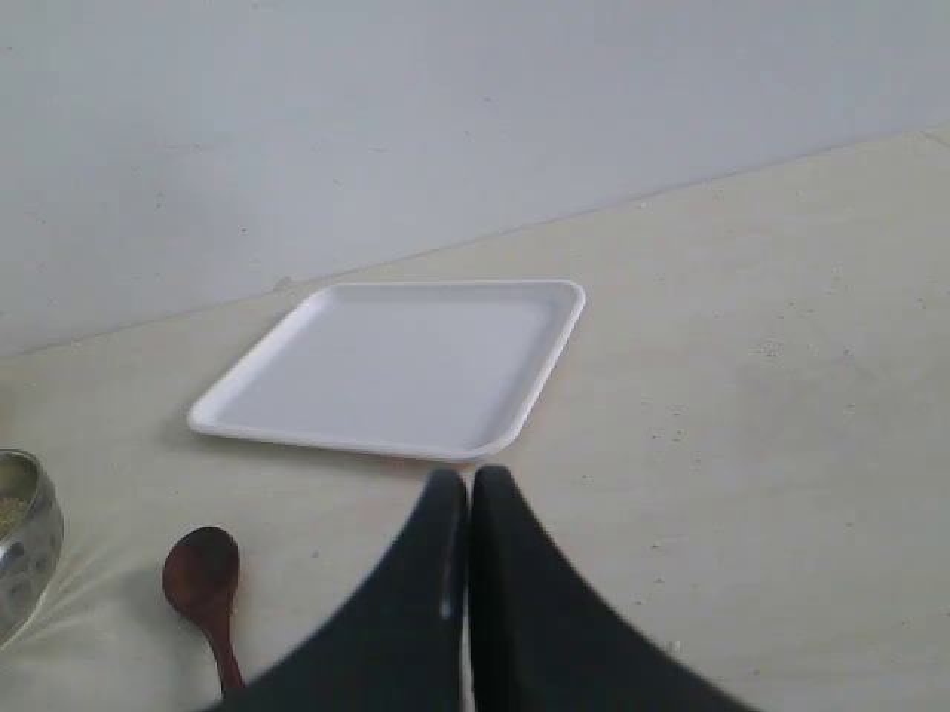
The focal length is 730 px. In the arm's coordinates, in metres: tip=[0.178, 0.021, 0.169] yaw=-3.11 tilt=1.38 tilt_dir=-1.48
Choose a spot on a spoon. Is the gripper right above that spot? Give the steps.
Spoon: at (202, 564)
Going straight down, the gripper lands: below the picture
Error right in the picture ~ -0.197 m
Error up in the picture ~ 0.181 m
Picture right, in the arm's axes = (cos(yaw), sin(yaw)) = (cos(-3.11), sin(-3.11)) = (-1.000, -0.032)
Picture up, in the arm's axes = (-sin(yaw), cos(yaw)) = (0.032, -1.000)
Move = error right * picture right + error up * picture up = -0.197 * (-1.000, -0.032) + 0.181 * (0.032, -1.000) = (0.203, -0.175) m
New position = tip + move = (0.178, 0.021) + (0.203, -0.175) = (0.381, -0.154) m
Distance to move = sqrt(0.203**2 + (-0.175)**2) = 0.268 m
Lined up (within 0.02 m)? 0.268 >= 0.02, so no
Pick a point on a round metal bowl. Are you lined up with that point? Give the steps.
Round metal bowl: at (31, 545)
Going straight down, the gripper lands: below the picture
Error right in the picture ~ -0.284 m
Error up in the picture ~ 0.188 m
Picture right, in the arm's axes = (cos(yaw), sin(yaw)) = (cos(-3.11), sin(-3.11)) = (-1.000, -0.032)
Picture up, in the arm's axes = (-sin(yaw), cos(yaw)) = (0.032, -1.000)
Move = error right * picture right + error up * picture up = -0.284 * (-1.000, -0.032) + 0.188 * (0.032, -1.000) = (0.290, -0.179) m
New position = tip + move = (0.178, 0.021) + (0.290, -0.179) = (0.468, -0.158) m
Distance to move = sqrt(0.290**2 + (-0.179)**2) = 0.341 m
Lined up (within 0.02 m)? 0.341 >= 0.02, so no
